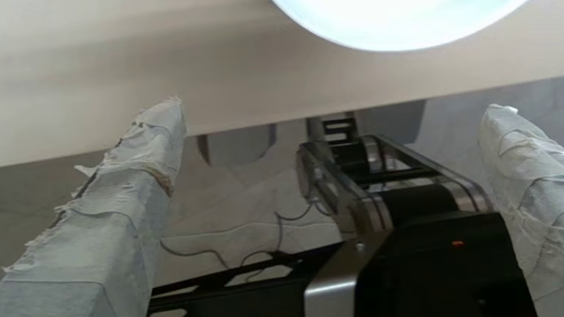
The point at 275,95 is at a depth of 24 cm.
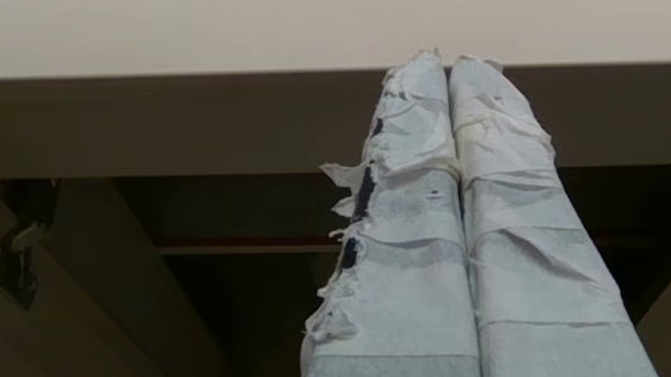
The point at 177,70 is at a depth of 30 cm.
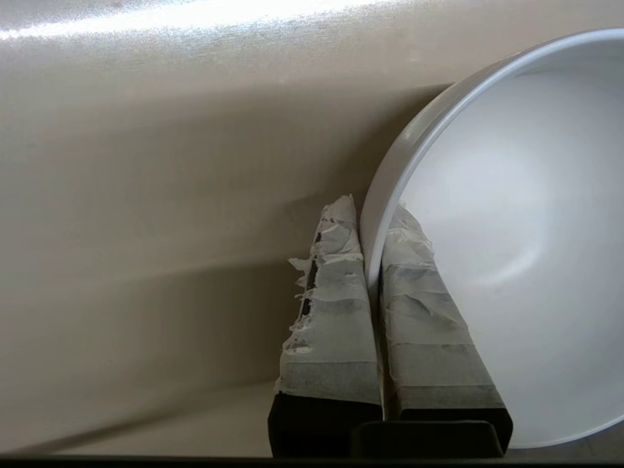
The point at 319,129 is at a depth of 15 cm.
